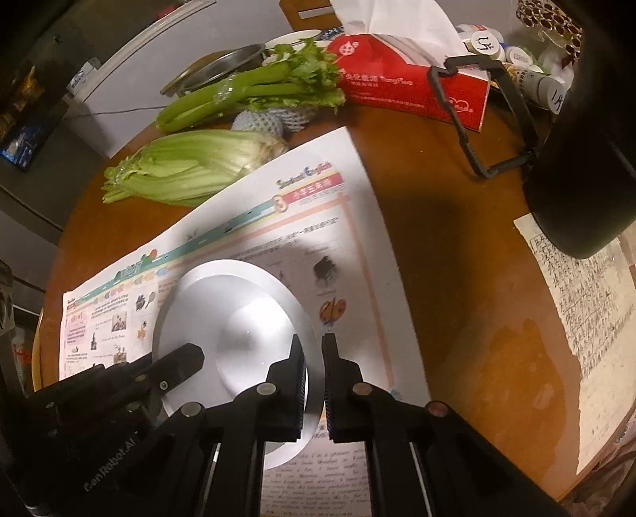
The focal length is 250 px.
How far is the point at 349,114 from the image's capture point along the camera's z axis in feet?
0.749

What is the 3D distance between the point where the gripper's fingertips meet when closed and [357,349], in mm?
34

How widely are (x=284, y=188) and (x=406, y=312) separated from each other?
118mm

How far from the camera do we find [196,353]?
0.134m

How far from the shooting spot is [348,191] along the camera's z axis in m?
0.152

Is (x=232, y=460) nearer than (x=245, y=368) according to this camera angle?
Yes

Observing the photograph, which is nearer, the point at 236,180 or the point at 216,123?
the point at 236,180

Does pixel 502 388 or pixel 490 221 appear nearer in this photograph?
pixel 502 388

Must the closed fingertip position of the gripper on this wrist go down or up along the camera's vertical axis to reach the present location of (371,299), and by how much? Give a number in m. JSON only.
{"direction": "up", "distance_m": 0.022}

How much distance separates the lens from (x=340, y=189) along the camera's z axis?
0.503ft

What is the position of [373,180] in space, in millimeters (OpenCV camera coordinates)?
(49, -82, 190)

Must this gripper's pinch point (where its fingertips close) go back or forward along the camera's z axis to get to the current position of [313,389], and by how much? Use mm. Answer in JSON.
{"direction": "back", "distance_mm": 32}

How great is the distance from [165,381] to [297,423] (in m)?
0.086

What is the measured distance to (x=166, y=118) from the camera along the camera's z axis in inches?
11.75

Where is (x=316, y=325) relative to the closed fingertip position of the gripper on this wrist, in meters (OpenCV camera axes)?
(0.000, -0.005, 0.032)

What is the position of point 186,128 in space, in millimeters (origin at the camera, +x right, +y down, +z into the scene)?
(-208, -243, 300)

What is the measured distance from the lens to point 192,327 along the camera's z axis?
0.454ft

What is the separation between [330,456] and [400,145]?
0.262 m

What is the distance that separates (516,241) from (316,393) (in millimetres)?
184

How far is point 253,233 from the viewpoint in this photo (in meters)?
0.188

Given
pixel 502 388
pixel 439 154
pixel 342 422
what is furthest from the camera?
pixel 439 154

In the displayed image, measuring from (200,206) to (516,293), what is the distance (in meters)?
0.269

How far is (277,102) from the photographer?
0.183m

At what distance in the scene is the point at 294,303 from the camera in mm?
103

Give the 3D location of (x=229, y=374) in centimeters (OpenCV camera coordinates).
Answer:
(-5.9, 6.6, 15.1)

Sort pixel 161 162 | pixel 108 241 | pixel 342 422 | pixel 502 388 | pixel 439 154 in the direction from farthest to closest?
pixel 108 241, pixel 161 162, pixel 439 154, pixel 502 388, pixel 342 422

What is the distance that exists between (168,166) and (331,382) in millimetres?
249
